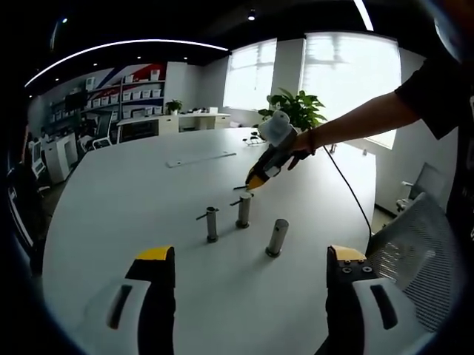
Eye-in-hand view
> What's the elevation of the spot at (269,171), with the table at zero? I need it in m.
0.068
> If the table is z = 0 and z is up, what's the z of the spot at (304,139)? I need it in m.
0.152
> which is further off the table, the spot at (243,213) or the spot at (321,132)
spot at (321,132)
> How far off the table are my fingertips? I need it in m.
0.101
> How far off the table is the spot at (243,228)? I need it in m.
0.000
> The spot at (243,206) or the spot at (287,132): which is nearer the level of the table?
spot at (243,206)
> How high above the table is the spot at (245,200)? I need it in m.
0.060
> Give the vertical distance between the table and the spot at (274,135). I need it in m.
0.150
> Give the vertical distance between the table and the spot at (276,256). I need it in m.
0.000
